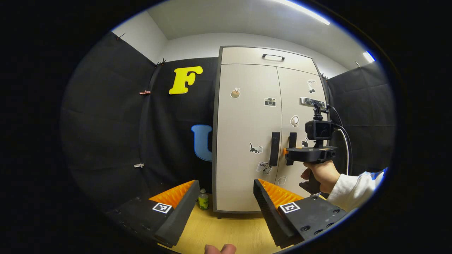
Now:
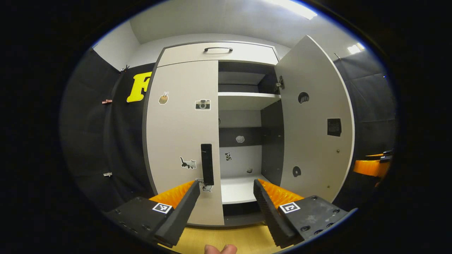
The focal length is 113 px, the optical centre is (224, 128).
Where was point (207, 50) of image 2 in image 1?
[264, 56]
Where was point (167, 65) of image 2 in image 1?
[231, 64]
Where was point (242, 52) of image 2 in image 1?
[291, 61]
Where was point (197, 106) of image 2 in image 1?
[265, 103]
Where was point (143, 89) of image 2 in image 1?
[187, 83]
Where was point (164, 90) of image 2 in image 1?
[234, 86]
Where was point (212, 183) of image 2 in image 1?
[275, 164]
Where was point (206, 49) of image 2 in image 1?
[263, 55]
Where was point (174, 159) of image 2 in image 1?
[245, 146]
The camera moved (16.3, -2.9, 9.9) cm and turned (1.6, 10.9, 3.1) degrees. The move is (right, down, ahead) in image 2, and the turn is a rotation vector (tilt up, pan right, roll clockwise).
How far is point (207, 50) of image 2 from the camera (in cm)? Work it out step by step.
Same point in image 1: (264, 56)
Lens distortion: too large to triangulate
Depth by eye: about 36.3 cm
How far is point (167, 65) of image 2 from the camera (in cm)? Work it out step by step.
Same point in image 1: (231, 64)
Lens distortion: too large to triangulate
Depth by eye: about 35.1 cm
